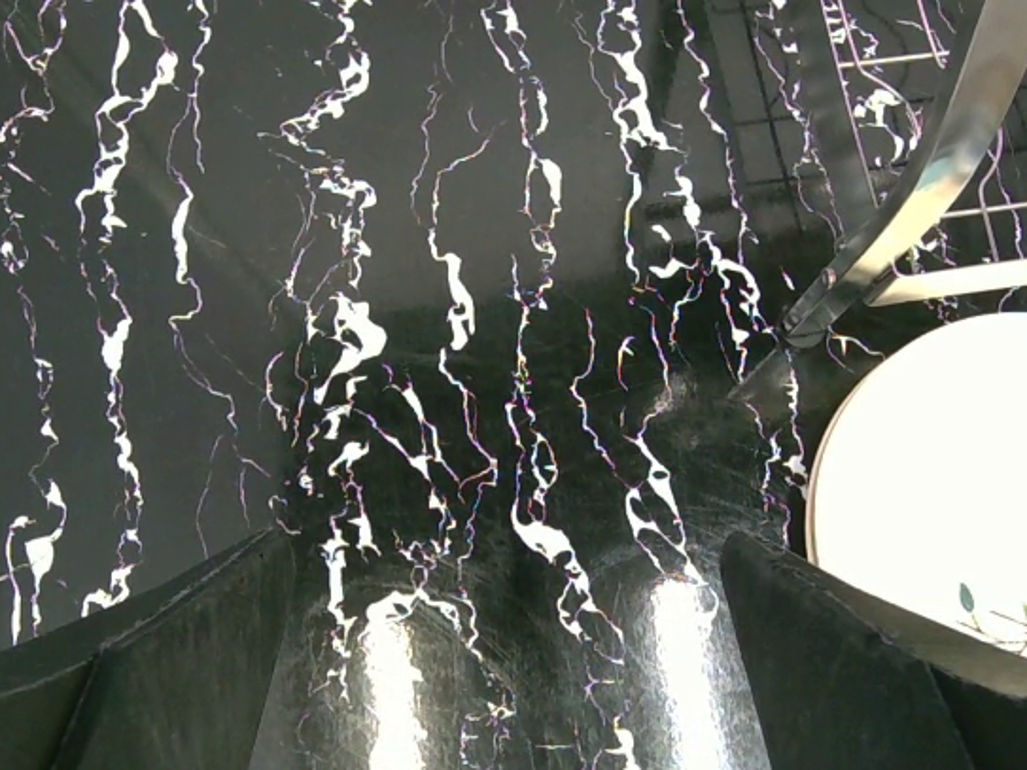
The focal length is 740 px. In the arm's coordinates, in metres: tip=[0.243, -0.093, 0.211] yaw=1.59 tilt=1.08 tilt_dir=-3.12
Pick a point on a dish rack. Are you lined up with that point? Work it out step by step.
Dish rack: pixel (967, 125)
Spot straight below the gripper: (523, 592)
Gap right in the picture ≈ 0.134 m
Gap up in the picture ≈ 0.131 m
Picture right, in the arm's axes = (cos(yaw), sin(yaw)) = (cos(1.59), sin(1.59)) = (-0.019, 1.000)
Picture up, in the arm's axes = (-sin(yaw), cos(yaw)) = (-1.000, -0.019)
Move = gap right * picture right + gap up * picture up = 0.134 * (-0.019, 1.000) + 0.131 * (-1.000, -0.019) = (-0.134, 0.132) m
Goal = tip + move = (0.243, -0.093) + (-0.134, 0.132) = (0.109, 0.039) m
Length of the move = sqrt((-0.134)^2 + 0.132^2) = 0.188 m
Lined up (within 0.02 m)? 0.188 >= 0.02, so no
